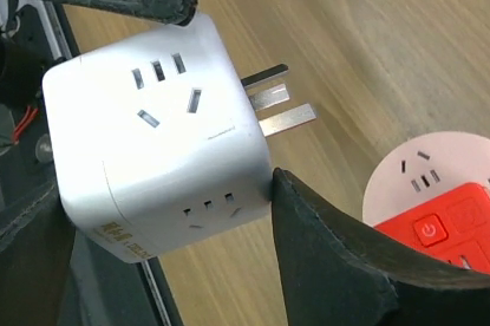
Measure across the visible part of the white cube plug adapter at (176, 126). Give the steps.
Real size ≈ 6.7 cm
Edge pixels: (143, 33), (215, 233)
Size in the image = √((215 − 143)² + (233 − 33)²) = 213 px
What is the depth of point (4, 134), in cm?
52.0
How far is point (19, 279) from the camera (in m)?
0.100
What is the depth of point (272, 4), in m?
0.401
